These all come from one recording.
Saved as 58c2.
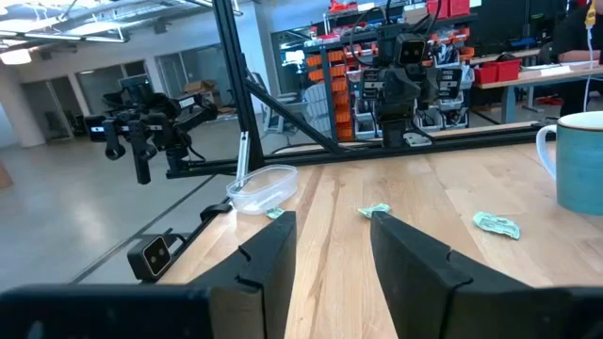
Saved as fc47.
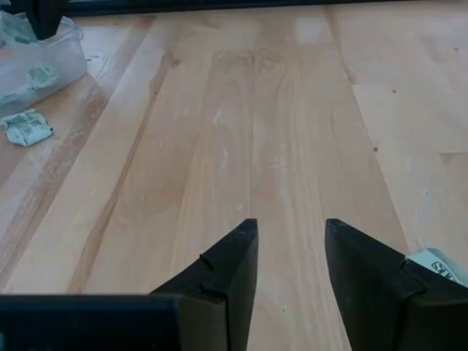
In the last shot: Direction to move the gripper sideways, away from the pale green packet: right.
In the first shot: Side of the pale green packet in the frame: right.
